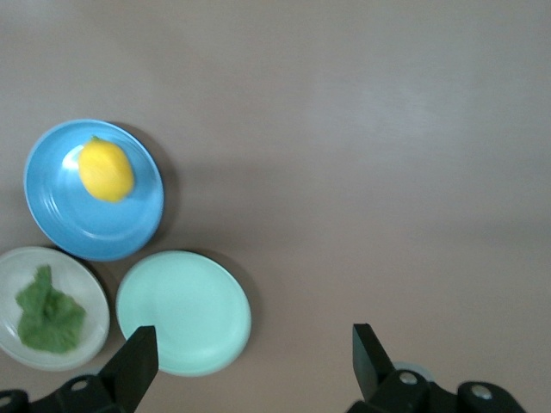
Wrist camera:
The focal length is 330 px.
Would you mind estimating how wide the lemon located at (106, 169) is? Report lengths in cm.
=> 6.3 centimetres.
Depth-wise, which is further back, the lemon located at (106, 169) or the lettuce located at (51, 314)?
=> The lettuce.
